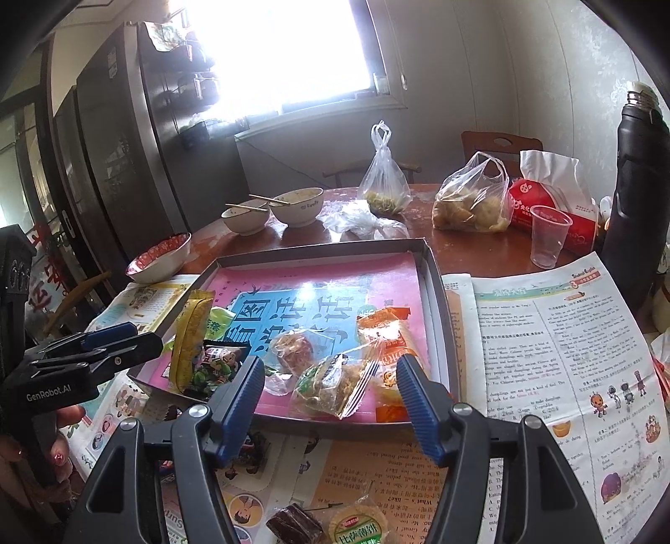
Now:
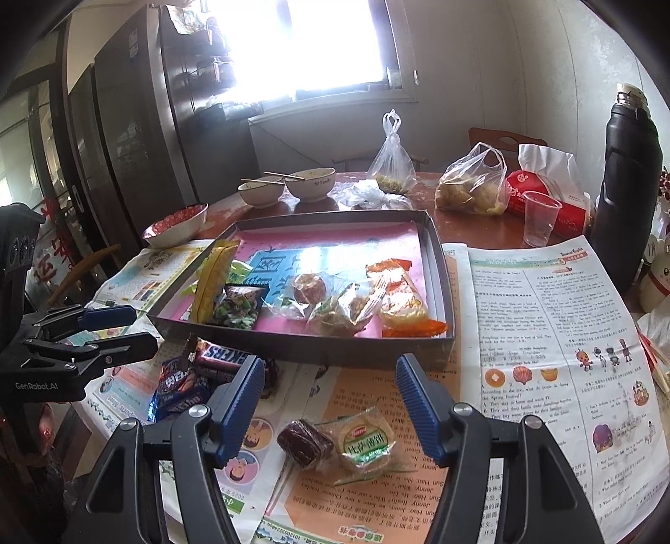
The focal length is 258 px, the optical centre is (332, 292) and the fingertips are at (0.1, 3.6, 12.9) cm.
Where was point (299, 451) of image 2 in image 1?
[289, 539]
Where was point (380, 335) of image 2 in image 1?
[374, 413]
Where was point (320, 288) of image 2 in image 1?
[305, 351]
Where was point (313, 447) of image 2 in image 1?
[303, 537]
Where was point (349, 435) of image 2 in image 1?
[340, 525]
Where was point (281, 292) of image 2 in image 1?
[265, 349]
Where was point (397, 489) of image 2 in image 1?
out of view
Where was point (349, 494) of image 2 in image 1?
out of view
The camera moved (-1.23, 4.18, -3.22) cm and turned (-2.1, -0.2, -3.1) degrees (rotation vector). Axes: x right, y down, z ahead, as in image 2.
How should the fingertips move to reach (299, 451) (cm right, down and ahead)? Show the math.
Match in image 1: (289, 539)
Lens distortion: too large to triangulate
Depth ≈ 13.2 cm
Right of the camera ≈ -2.0 cm
Down from the camera ≈ 9.5 cm
From the fingertips = (right, down, depth) - fingertips = (-2.0, 9.5, 13.2) - (0.1, 3.6, 12.9) = (-2.1, 5.9, 0.3) cm
Between the fingers? no
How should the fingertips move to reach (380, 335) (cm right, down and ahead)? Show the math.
Match in image 1: (374, 413)
Lens distortion: too large to triangulate
Depth ≈ 18.8 cm
Right of the camera = (x - centre x) * depth / focal length = (380 - 332) * 18.8 / 258 = 3.5 cm
Down from the camera = (y - centre y) * depth / focal length = (335 - 292) * 18.8 / 258 = 3.1 cm
From the fingertips = (right, down, depth) - fingertips = (3.5, 3.1, 18.8) - (0.1, 3.6, 12.9) = (3.4, -0.5, 5.9) cm
Between the fingers? no
